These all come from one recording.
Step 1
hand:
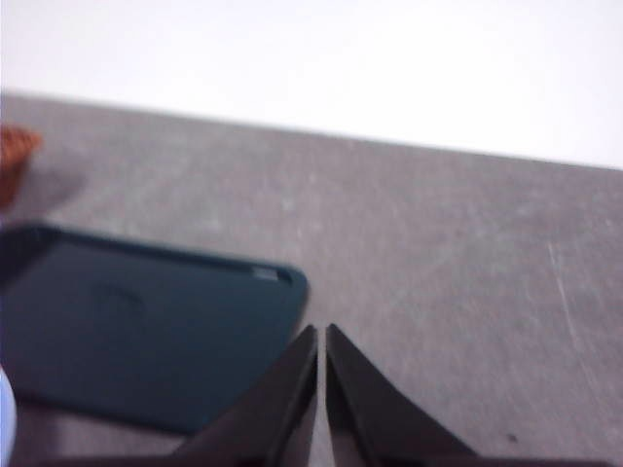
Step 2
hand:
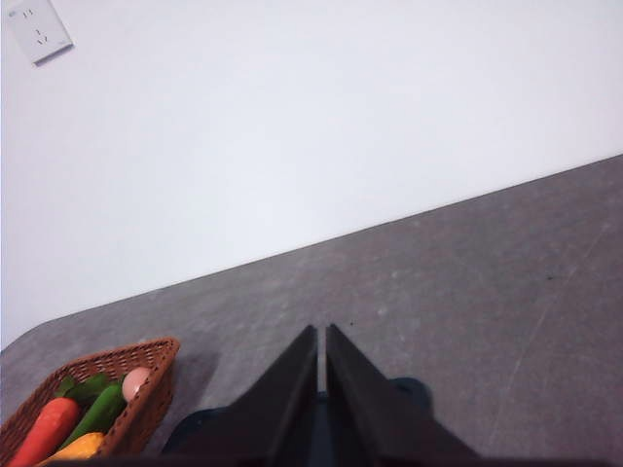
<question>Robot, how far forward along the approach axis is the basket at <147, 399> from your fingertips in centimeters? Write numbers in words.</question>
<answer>twenty-six centimetres</answer>
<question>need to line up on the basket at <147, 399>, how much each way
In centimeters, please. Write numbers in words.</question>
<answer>left by eighteen centimetres, then down by twenty-five centimetres</answer>
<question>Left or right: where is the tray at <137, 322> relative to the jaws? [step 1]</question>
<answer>left</answer>
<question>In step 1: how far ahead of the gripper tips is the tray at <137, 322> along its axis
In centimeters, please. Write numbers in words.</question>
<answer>sixteen centimetres</answer>
